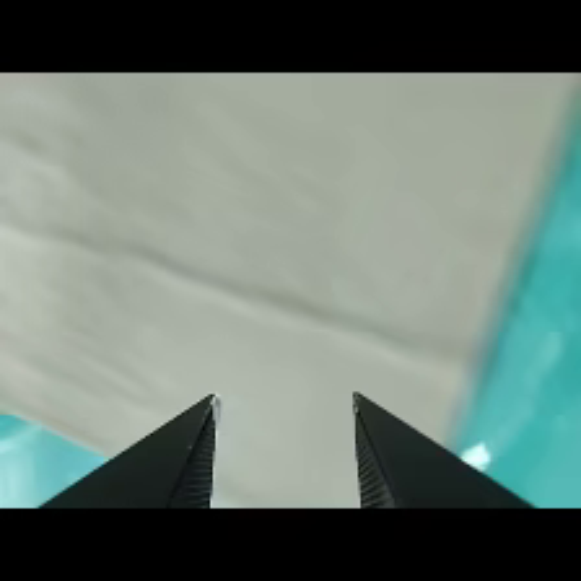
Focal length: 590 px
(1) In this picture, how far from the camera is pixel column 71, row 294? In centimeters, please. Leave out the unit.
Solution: 39.0
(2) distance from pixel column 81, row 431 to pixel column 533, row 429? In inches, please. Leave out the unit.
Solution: 11.4
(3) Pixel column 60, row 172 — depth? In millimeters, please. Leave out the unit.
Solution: 366
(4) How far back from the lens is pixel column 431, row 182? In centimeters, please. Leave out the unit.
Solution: 28.5
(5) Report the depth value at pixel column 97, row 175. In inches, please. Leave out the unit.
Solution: 14.1
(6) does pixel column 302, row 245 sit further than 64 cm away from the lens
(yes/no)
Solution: No
